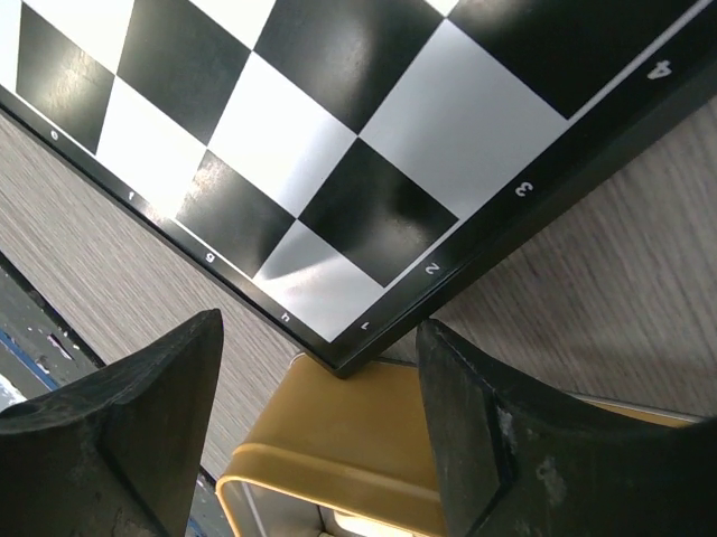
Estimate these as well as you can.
In camera coordinates, the surface at (134, 411) has a depth of 3.2 in.
In camera coordinates, the surface at (531, 351) has a depth of 6.1 in.
In camera coordinates, the surface at (513, 492) has a depth of 2.9 in.
In camera coordinates, the surface at (620, 123) has a depth of 4.1 in.
In camera coordinates, the surface at (36, 377) has a depth of 11.7 in.
In camera coordinates, the surface at (351, 363) has a depth of 6.7 in.
The surface at (131, 54) lies at roughly 5.1 in from the camera.
